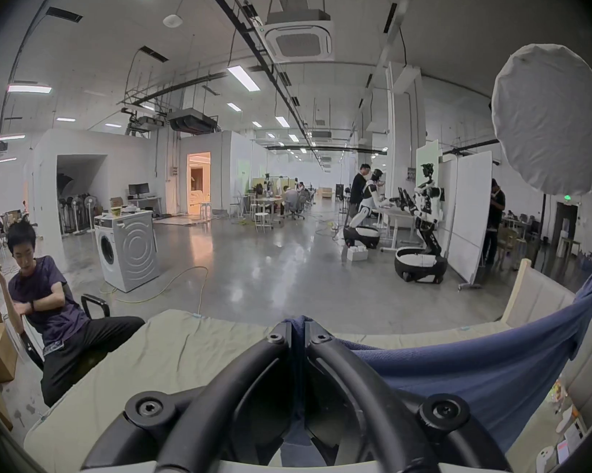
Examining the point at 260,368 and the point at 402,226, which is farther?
the point at 402,226

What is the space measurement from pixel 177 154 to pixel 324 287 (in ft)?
23.058

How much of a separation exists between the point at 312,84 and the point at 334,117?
5.122 feet

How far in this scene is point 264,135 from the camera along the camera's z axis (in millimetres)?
7093

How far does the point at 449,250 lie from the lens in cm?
278.2

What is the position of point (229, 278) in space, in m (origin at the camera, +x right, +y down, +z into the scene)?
(-0.830, 0.531, 2.455)

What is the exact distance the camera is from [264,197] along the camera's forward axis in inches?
235.98

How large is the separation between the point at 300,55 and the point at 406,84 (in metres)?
2.287

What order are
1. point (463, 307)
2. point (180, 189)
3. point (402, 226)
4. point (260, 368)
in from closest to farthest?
point (260, 368)
point (463, 307)
point (402, 226)
point (180, 189)

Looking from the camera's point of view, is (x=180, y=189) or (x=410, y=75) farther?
(x=180, y=189)

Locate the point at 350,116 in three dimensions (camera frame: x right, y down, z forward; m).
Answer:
(2.018, -4.465, 6.645)

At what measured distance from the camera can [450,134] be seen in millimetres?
5153

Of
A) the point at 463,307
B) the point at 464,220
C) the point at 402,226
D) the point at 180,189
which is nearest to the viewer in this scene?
the point at 463,307

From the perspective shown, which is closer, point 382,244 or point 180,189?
point 382,244

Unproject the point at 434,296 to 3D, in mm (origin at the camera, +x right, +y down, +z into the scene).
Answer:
(1609, 704, 1985)

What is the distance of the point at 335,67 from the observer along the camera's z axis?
469.6 cm

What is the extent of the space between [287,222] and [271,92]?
4.285 meters

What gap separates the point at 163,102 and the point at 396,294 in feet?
26.222

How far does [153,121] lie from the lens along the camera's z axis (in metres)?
5.093

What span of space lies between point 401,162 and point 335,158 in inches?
96.22

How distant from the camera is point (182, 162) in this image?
6.405m

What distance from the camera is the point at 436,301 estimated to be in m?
1.891

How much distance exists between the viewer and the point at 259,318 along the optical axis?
5.688ft
